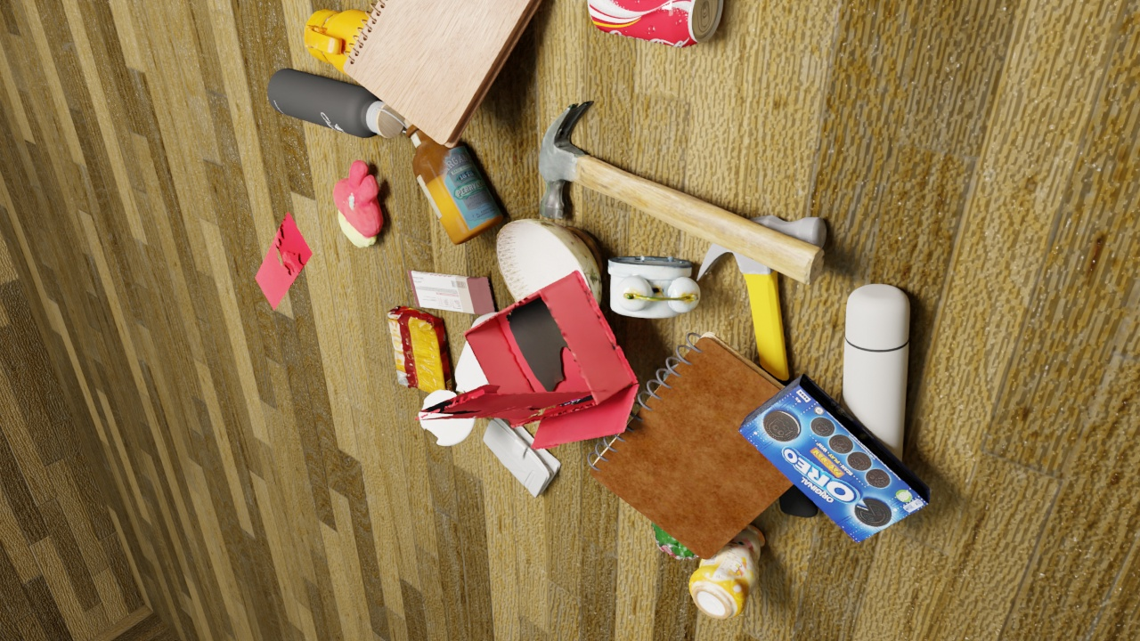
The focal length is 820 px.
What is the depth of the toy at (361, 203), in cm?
110.8
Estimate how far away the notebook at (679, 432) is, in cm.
81.0
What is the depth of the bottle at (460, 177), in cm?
95.2
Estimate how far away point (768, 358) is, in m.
0.785
